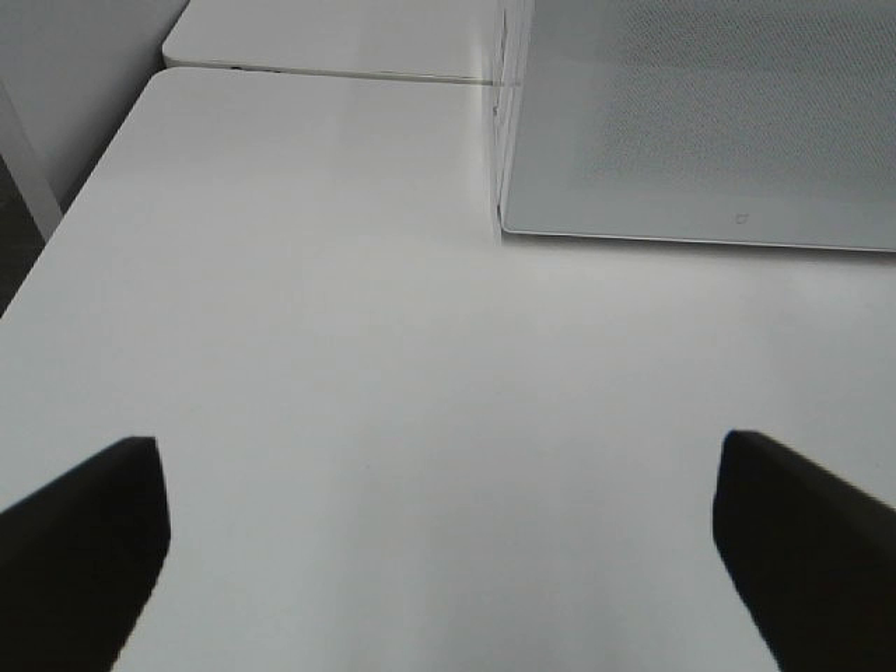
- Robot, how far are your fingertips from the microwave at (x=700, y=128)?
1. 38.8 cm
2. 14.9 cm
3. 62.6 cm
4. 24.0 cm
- 1. 38.8 cm
